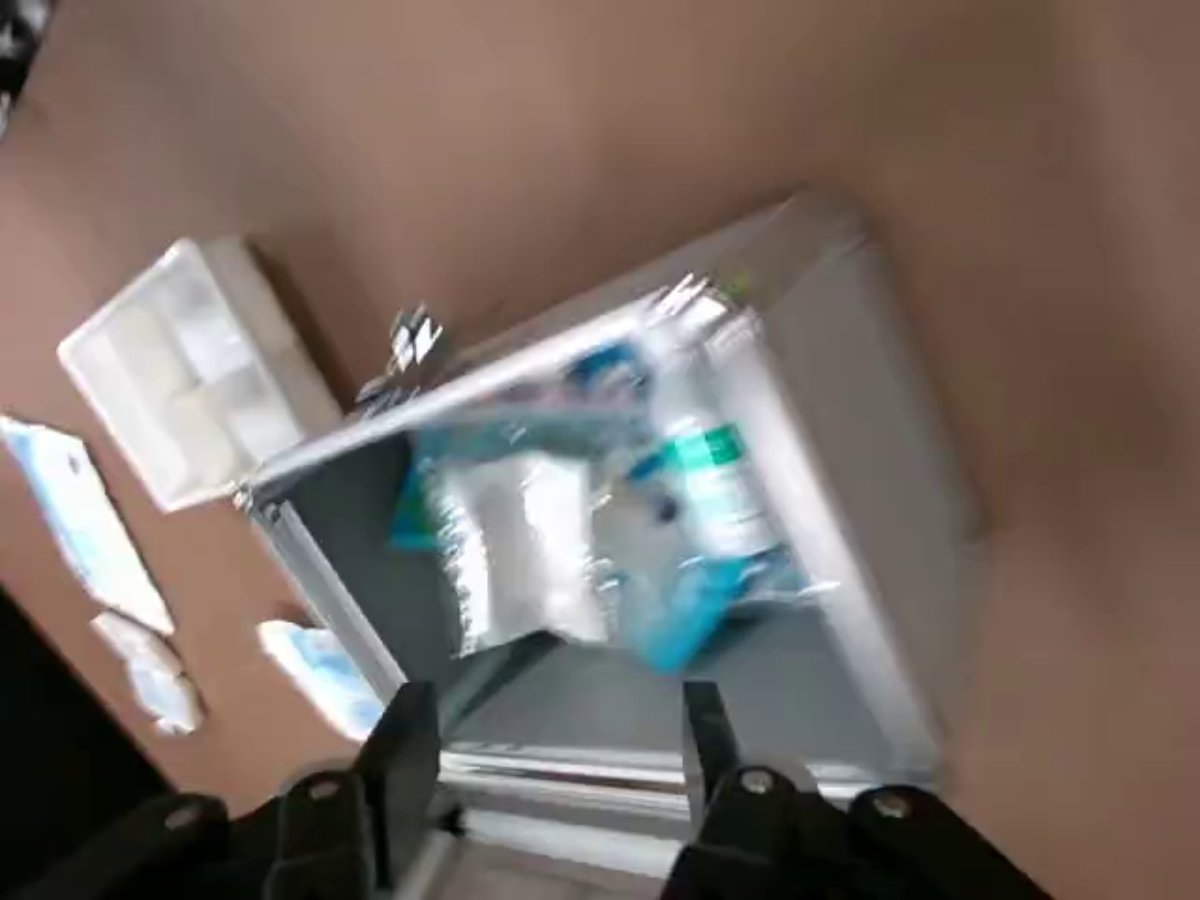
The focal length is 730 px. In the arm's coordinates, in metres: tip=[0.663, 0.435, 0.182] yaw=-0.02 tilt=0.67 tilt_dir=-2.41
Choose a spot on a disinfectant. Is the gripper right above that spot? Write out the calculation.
Disinfectant: at (722, 486)
Spot straight below the gripper: (807, 380)
Offset right in the image: about -0.011 m
Offset up in the image: about -0.020 m
Image right, in the arm's axes = (cos(yaw), sin(yaw)) = (cos(-0.02), sin(-0.02)) = (1.000, -0.020)
Image up, in the arm's axes = (-sin(yaw), cos(yaw)) = (0.020, 1.000)
Move = offset right * image right + offset up * image up = -0.011 * (1.000, -0.020) + (-0.020) * (0.020, 1.000) = (-0.011, -0.020) m
Target = tip + move = (0.663, 0.435) + (-0.011, -0.020) = (0.652, 0.415) m
Length of the move = sqrt((-0.011)^2 + (-0.020)^2) = 0.023 m
Lined up (within 0.02 m)? 0.023 >= 0.02, so no
